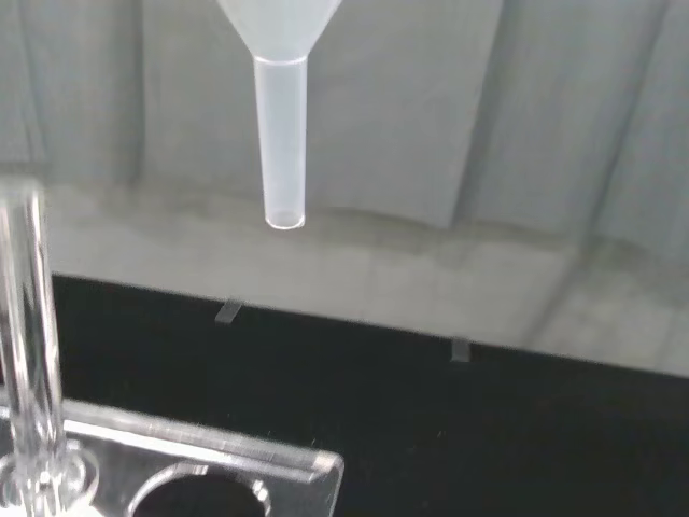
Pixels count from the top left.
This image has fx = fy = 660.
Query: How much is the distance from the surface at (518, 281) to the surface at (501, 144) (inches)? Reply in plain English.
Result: Close to 9.4 inches.
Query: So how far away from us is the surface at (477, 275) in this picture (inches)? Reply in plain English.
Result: I'd say 33.3 inches.
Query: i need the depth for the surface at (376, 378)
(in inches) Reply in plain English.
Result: Looks like 24.2 inches.
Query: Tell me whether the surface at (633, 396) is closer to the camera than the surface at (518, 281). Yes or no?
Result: yes
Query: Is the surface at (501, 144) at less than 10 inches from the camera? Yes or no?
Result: no
